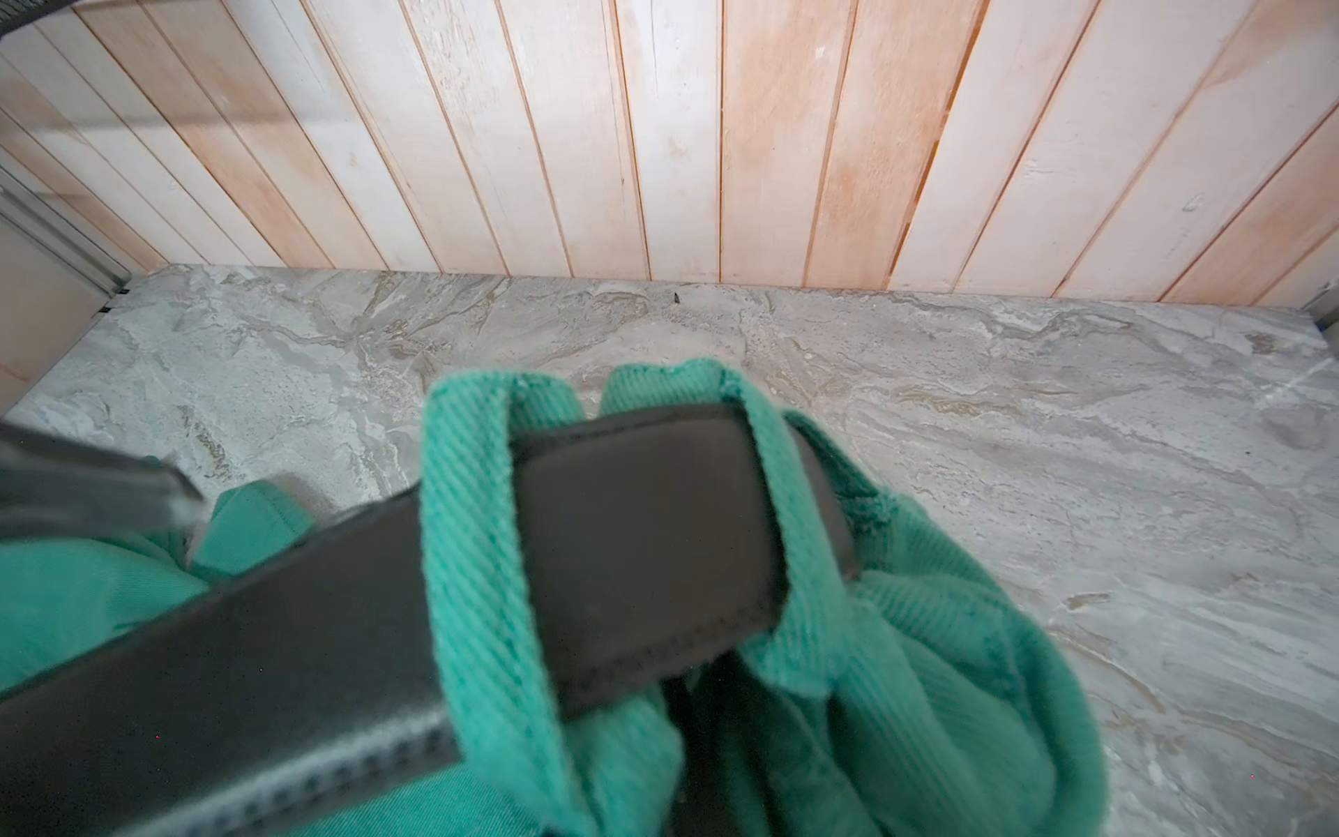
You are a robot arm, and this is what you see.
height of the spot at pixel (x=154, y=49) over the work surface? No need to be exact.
approx. 8 in
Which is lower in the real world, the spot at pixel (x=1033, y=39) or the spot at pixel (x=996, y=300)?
the spot at pixel (x=996, y=300)
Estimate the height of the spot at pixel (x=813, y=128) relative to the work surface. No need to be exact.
approx. 5 in
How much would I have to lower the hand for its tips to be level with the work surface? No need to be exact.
approx. 7 in
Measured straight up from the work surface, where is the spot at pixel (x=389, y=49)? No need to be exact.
approx. 7 in
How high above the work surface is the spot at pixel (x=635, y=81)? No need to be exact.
approx. 6 in
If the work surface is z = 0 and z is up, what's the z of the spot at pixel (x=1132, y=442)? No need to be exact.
approx. 0 in
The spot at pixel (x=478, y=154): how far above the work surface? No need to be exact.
approx. 4 in
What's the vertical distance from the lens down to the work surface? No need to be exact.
approx. 12 in
